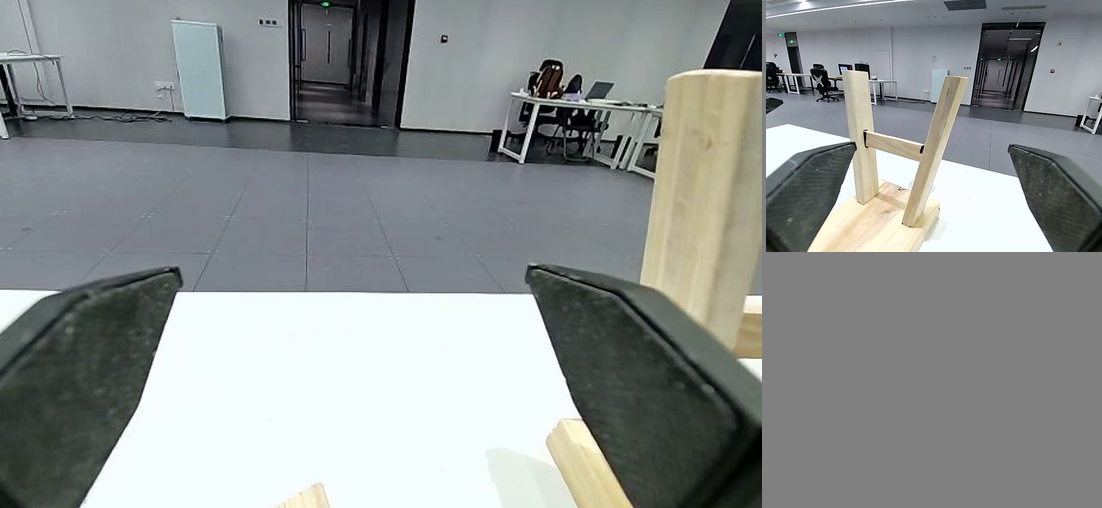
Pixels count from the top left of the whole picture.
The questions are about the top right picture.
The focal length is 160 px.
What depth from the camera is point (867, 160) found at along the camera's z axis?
0.885 feet

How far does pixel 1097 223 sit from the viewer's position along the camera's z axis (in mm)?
45

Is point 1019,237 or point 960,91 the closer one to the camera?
point 960,91

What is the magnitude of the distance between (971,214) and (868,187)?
0.623 ft

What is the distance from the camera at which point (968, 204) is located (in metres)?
0.314

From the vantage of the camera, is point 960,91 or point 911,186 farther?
point 911,186

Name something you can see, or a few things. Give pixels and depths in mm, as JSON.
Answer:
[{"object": "standing legs", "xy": [861, 136], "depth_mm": 256}]

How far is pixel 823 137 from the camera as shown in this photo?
586 millimetres

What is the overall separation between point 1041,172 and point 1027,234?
0.260 meters

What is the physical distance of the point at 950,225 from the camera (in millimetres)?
264

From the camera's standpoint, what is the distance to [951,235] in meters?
0.247

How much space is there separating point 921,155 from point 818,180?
158 millimetres

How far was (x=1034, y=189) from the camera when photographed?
2.93 inches

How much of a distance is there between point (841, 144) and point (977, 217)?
0.276 meters

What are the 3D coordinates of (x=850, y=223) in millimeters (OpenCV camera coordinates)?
(-122, 129, 236)

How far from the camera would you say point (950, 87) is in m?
0.170

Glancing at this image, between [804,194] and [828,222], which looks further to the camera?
[828,222]

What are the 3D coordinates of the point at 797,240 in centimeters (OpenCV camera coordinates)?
(-4.6, 3.6, 5.3)
